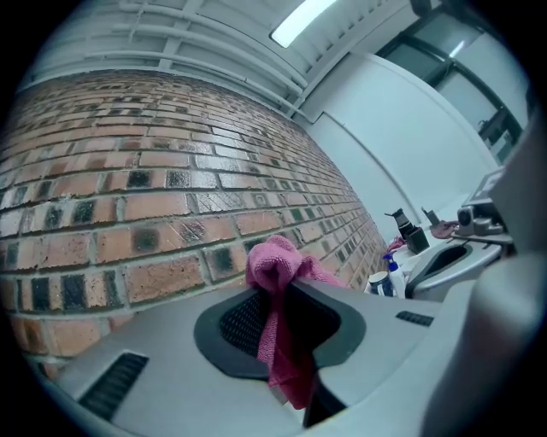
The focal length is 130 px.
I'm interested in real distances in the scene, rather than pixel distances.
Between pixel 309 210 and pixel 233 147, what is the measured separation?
0.34 meters

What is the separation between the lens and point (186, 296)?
14.2cm

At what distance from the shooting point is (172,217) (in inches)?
7.14

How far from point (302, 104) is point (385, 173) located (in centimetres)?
151.2

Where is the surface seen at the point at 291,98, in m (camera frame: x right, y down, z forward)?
(0.230, -1.734, 1.468)

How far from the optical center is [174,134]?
0.26 meters

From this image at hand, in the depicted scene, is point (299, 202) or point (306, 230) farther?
point (299, 202)

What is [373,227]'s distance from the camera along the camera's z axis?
1032mm

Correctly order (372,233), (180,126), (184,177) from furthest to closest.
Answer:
(372,233), (180,126), (184,177)

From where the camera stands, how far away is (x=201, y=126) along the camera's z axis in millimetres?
340

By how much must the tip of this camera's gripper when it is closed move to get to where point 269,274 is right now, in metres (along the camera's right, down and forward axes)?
(-0.012, -0.015, -0.028)

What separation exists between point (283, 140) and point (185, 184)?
682 mm

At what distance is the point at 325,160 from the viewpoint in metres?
1.15

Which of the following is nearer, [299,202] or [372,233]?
[299,202]

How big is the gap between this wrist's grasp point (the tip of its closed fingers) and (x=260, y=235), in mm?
167

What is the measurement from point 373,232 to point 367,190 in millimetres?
486

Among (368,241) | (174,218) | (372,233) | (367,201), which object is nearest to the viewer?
(174,218)

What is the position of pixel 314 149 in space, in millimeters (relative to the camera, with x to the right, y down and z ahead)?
(390, -667, 1149)

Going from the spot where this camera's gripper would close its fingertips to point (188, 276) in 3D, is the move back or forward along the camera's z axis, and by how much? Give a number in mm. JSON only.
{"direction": "forward", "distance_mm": 47}

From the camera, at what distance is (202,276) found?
0.17 metres

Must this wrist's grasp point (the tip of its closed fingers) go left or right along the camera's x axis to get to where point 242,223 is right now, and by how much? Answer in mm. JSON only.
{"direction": "left", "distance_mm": 76}

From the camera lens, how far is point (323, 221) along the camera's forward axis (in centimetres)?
47.3

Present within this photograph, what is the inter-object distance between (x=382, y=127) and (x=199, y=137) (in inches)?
64.23

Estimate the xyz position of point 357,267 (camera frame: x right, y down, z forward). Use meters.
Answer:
(0.345, 0.211, 0.465)

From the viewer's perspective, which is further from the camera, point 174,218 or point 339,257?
point 339,257

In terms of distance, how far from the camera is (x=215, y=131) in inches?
14.71

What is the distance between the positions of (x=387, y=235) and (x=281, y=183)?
1.32 meters
